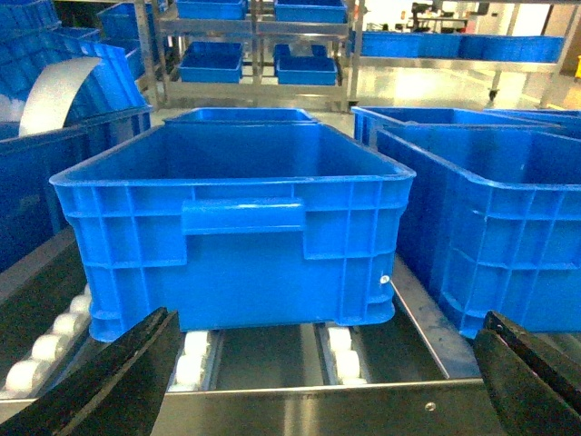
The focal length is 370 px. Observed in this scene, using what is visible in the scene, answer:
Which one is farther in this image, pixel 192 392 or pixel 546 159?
pixel 546 159

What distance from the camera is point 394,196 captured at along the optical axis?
332 mm

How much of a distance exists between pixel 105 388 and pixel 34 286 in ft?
1.476

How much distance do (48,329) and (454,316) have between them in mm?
433

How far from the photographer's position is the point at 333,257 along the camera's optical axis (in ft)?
1.125

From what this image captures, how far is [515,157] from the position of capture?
0.719 m

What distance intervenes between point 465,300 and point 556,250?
92 millimetres

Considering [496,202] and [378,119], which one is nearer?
[496,202]

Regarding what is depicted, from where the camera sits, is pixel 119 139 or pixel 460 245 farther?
pixel 119 139

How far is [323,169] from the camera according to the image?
67.6 centimetres

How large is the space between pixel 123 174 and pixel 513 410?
1.485 ft

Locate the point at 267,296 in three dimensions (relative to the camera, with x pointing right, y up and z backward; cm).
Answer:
(-3.0, -6.8, -35.8)

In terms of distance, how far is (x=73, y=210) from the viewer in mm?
302

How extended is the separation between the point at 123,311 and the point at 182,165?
0.411 m

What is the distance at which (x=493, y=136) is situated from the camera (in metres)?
0.705

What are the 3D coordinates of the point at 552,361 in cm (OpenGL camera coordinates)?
(5.5, -2.9, -7.8)

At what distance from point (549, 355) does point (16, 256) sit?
22.76 inches

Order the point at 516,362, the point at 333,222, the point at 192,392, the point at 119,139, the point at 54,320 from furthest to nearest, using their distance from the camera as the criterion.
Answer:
1. the point at 119,139
2. the point at 54,320
3. the point at 333,222
4. the point at 192,392
5. the point at 516,362

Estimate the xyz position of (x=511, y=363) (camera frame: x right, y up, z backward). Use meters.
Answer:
(0.051, -0.033, -0.086)

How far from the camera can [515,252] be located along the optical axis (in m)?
0.326

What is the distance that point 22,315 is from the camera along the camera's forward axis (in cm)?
39.9

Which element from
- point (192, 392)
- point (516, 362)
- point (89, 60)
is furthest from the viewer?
point (89, 60)

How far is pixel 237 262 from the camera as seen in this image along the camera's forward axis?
13.22 inches
